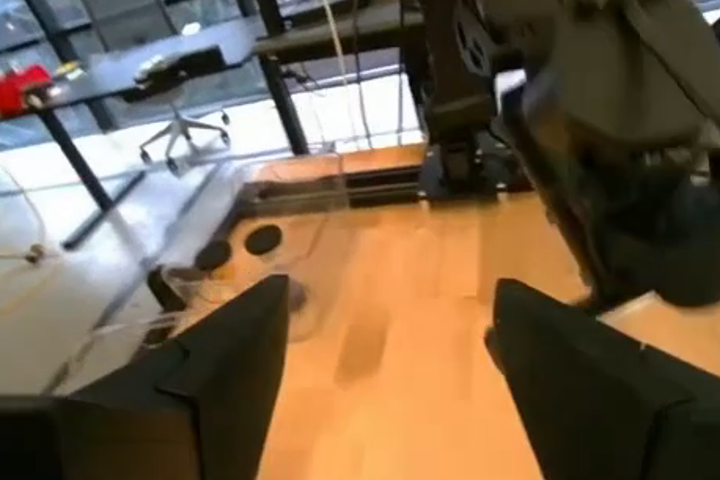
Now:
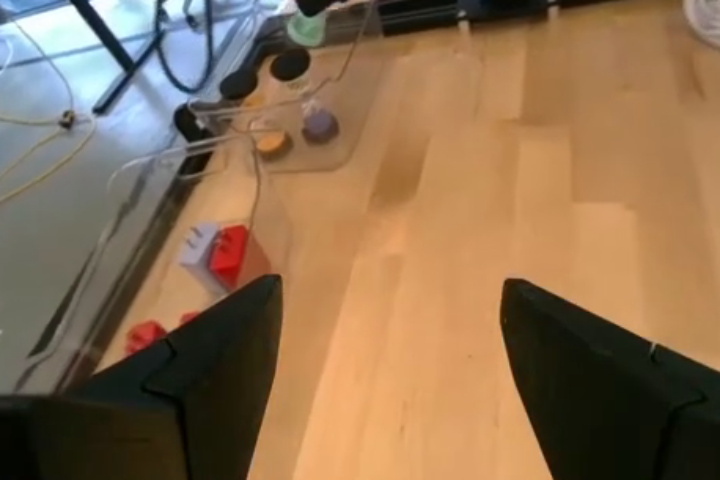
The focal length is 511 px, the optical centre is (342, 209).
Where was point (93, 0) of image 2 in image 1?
[78, 139]
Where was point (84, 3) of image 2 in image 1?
[68, 144]
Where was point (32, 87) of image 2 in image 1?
[3, 219]
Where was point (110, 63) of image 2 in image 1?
[87, 200]
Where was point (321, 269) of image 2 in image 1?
[285, 449]
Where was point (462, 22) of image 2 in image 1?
[423, 201]
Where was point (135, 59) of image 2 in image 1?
[113, 197]
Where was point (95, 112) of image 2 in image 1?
[64, 247]
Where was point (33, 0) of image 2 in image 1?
[19, 133]
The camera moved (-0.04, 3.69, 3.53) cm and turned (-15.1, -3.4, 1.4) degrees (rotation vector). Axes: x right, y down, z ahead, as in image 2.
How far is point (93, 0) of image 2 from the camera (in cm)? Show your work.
Match in image 1: (78, 139)
Lens distortion: small
Corrected for the turn = (78, 139) rotated by (15.1, 3.4, -1.4) degrees = (95, 4)
Shift in y = 4 − 0 = 4 px, too small to triangulate
Depth ≈ 403.8 cm
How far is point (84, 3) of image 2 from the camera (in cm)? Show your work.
Match in image 1: (68, 144)
Lens distortion: small
Corrected for the turn = (68, 144) rotated by (15.1, 3.4, -1.4) degrees = (86, 10)
Shift in y = 10 − 3 = 7 px, too small to triangulate
Depth ≈ 278.6 cm
